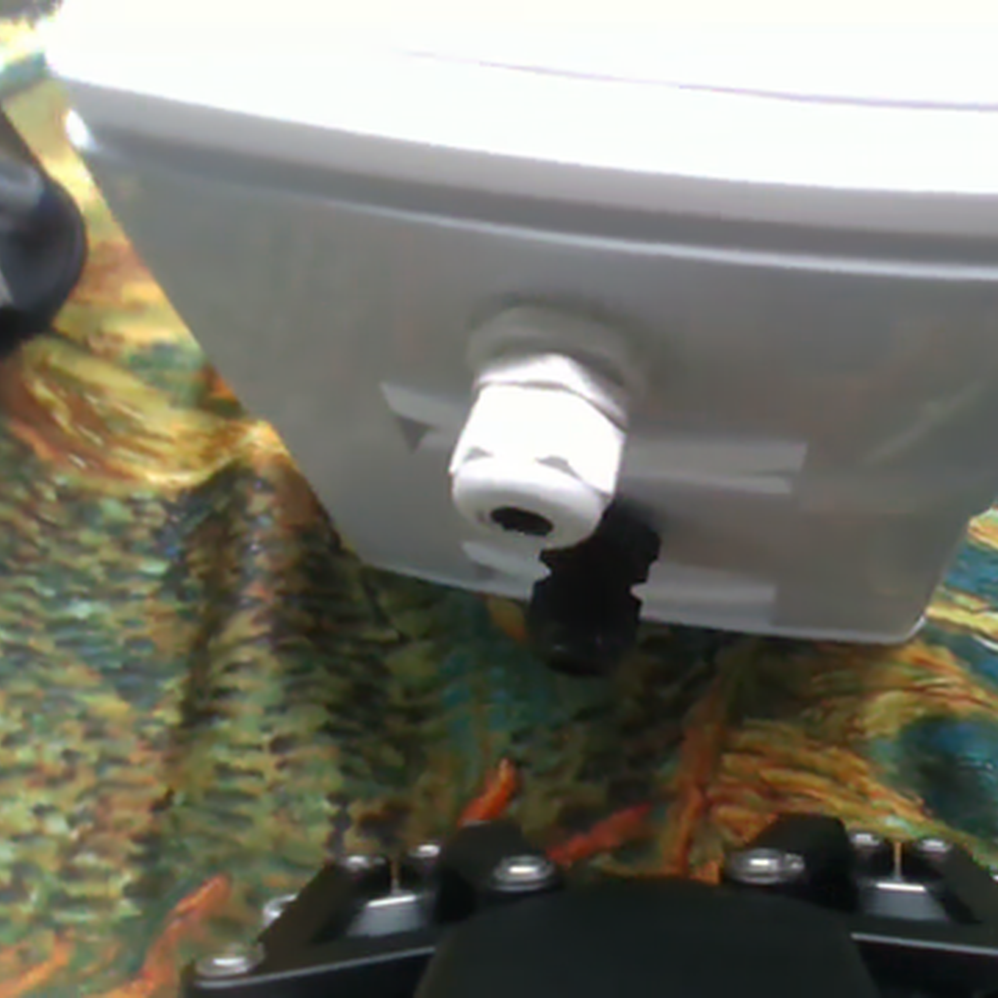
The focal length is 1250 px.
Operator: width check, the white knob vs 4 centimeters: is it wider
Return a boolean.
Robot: false
